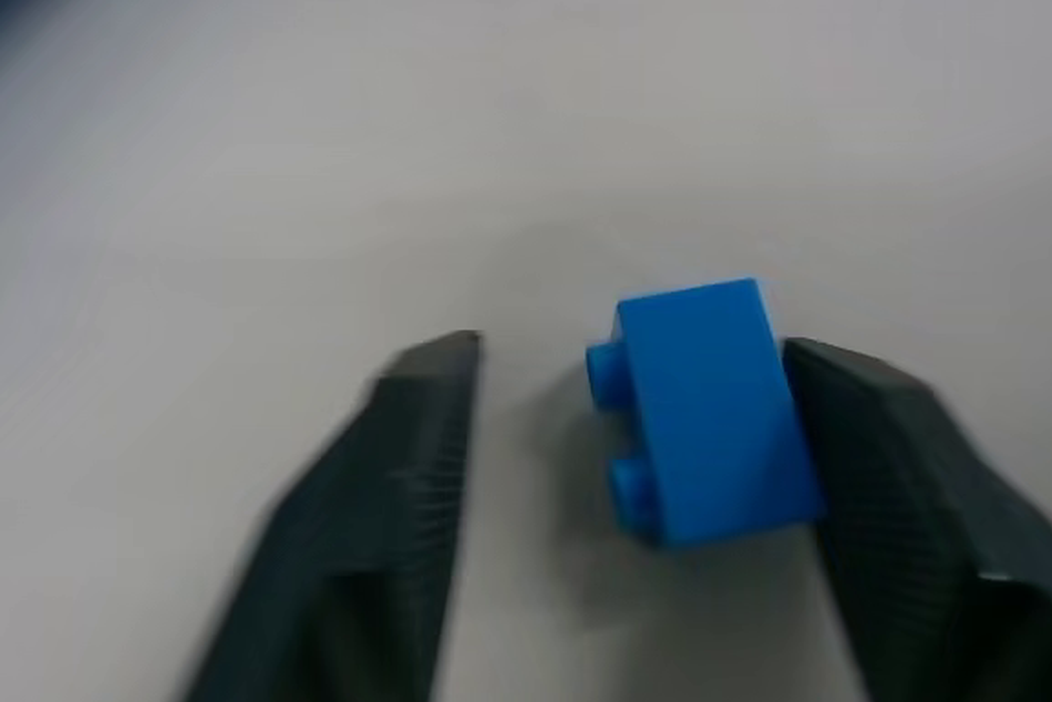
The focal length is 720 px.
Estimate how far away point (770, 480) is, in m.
0.084
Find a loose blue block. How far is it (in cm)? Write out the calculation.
Pixel: (706, 409)
Opposite edges: (674, 293), (725, 539)
Size in the image = √((725 − 674)² + (539 − 293)²) = 251 px
Actual size ≈ 3.1 cm
Distance = focal length × actual size ÷ size in the image = 720 × 3.1 ÷ 251 = 8.9 cm
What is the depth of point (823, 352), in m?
0.092
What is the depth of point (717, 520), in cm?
8.3
